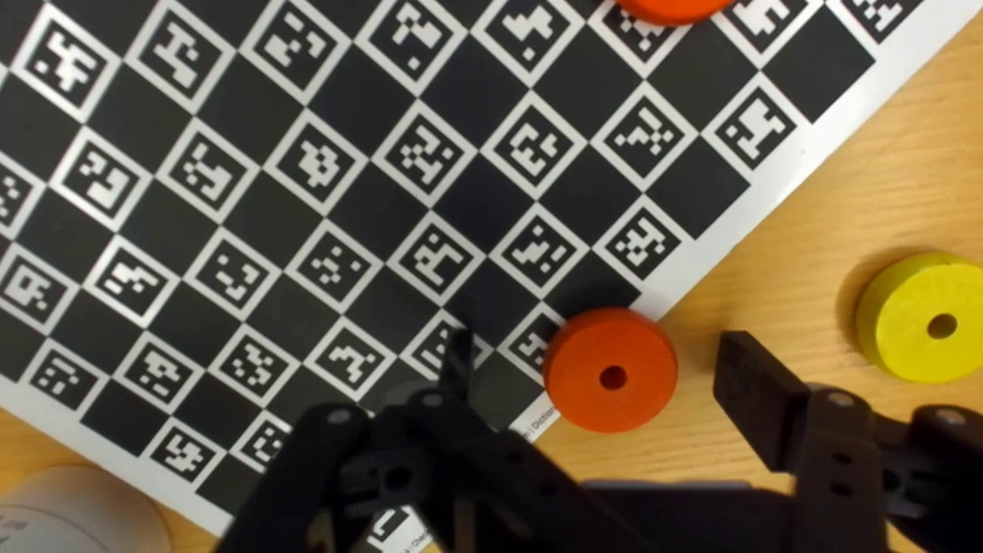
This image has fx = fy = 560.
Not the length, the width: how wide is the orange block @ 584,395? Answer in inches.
1.4 in
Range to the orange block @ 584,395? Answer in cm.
15.6 cm
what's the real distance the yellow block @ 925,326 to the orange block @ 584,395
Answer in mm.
95 mm
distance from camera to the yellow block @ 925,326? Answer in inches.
6.0 in
